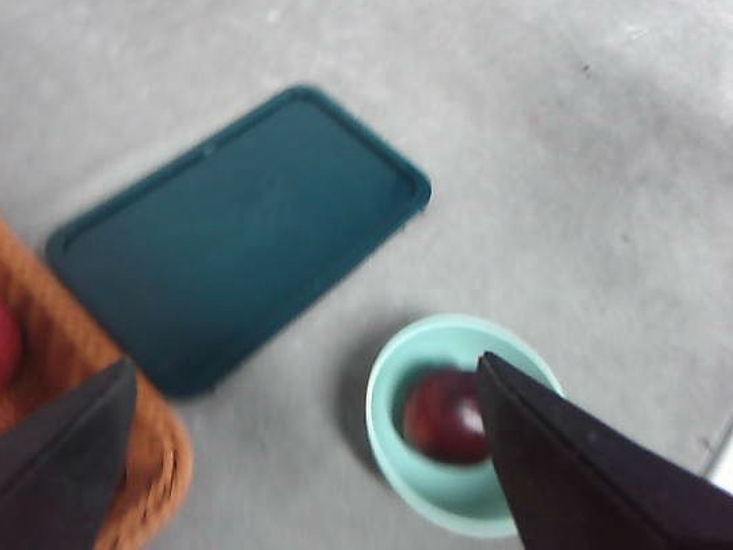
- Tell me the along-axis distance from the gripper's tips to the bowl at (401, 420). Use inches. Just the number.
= 9
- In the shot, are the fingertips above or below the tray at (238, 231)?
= Below
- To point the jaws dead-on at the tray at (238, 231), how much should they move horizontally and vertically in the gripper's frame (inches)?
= left 2; down 4
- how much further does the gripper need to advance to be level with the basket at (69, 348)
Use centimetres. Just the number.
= 19
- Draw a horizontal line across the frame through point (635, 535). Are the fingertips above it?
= Yep
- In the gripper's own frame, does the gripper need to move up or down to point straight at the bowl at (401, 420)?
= down
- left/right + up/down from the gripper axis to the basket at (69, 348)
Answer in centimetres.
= left 13; down 11
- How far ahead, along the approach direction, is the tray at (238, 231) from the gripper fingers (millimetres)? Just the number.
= 324
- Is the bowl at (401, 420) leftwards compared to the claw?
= Nope
